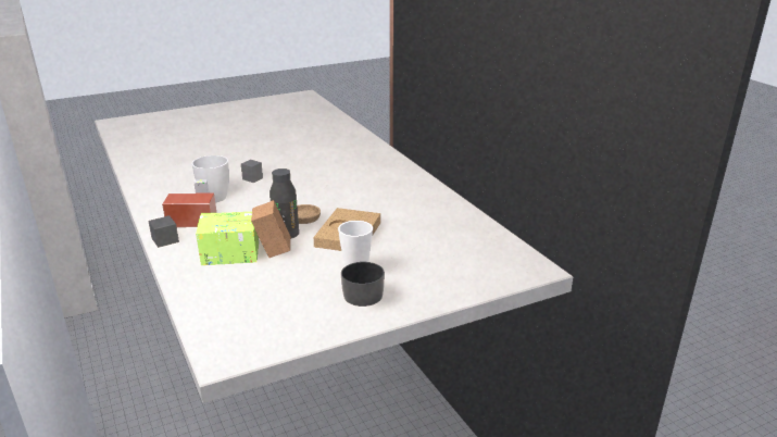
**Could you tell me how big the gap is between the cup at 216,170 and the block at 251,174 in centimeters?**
approximately 6.1 cm

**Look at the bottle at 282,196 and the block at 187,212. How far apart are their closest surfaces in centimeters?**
approximately 11.2 cm

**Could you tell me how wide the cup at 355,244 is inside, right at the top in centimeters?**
approximately 4.8 cm

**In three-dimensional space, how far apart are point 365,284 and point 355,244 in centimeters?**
approximately 8.7 cm

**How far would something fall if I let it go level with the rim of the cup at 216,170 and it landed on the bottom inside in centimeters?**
approximately 6.9 cm

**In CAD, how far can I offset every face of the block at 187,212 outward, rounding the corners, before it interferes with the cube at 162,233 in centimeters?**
approximately 2.4 cm

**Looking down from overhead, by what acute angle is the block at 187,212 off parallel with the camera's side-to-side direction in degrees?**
approximately 1°

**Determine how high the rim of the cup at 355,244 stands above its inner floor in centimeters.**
approximately 6.9 cm

